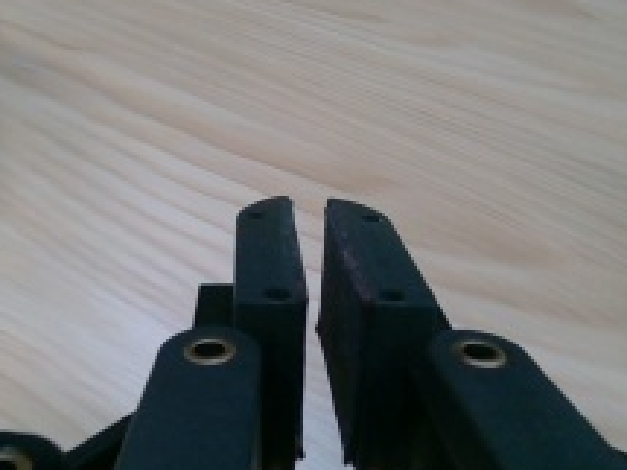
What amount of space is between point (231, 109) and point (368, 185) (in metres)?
0.058

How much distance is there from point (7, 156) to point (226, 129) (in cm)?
7.1

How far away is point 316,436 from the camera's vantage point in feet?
0.462

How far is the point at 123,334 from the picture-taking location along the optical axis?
152mm

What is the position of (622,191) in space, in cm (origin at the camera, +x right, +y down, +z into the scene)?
(9.8, -1.4, 21.2)

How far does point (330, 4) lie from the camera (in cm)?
28.1

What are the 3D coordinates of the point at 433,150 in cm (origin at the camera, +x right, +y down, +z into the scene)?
(3.9, -2.8, 21.7)

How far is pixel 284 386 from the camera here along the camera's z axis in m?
0.078

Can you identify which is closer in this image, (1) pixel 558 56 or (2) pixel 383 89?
(2) pixel 383 89

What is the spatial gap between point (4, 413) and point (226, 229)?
0.247 ft

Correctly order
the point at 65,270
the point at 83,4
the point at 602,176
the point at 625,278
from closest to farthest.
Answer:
the point at 65,270 < the point at 625,278 < the point at 602,176 < the point at 83,4

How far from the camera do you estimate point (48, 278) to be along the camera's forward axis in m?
0.161

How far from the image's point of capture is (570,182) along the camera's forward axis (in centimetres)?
21.2

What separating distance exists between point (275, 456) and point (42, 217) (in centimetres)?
12.5

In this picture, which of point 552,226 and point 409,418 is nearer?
point 409,418

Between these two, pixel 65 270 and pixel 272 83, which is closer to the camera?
pixel 65 270

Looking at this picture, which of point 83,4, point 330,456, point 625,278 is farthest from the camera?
point 83,4

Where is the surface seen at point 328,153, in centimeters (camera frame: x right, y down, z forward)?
(0.4, -2.7, 20.9)

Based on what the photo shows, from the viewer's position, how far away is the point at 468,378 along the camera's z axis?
6.8cm

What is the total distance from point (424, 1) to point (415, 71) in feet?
0.201

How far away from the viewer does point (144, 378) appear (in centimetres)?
14.5

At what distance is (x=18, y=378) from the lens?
141mm

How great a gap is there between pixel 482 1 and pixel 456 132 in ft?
0.349
